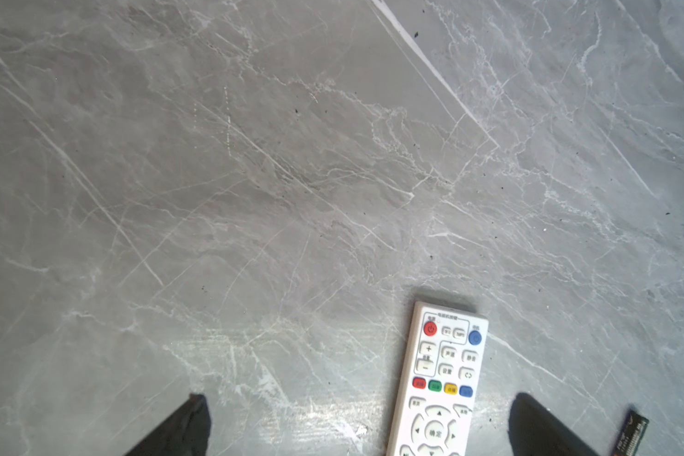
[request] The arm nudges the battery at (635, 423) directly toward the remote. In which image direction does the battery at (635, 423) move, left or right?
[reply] left
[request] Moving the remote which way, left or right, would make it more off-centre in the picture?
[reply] right
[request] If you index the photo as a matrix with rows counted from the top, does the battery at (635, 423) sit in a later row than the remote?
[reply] yes
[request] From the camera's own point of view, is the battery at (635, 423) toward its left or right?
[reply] right
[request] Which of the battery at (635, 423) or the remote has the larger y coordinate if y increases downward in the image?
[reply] the battery
